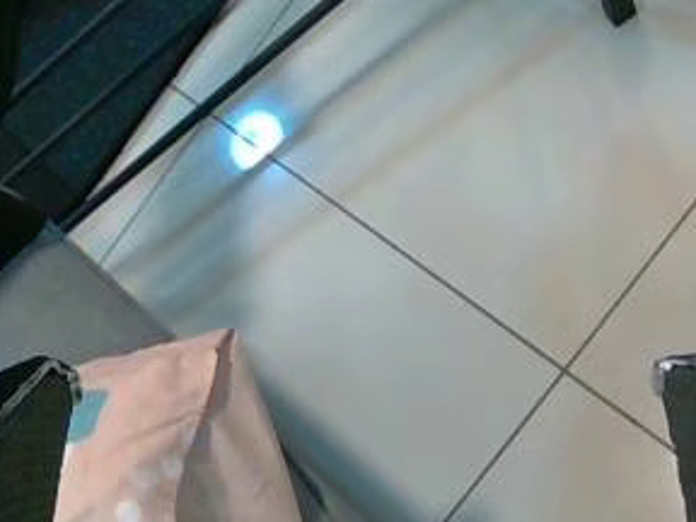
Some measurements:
Taking depth into account, the spot at x=245, y=238 and the spot at x=564, y=102 are 35 centimeters apart.
The distance between the lens and the spot at x=288, y=124 is 108 centimeters.
As far as I can tell, the spot at x=392, y=453 is 88 centimeters from the camera.
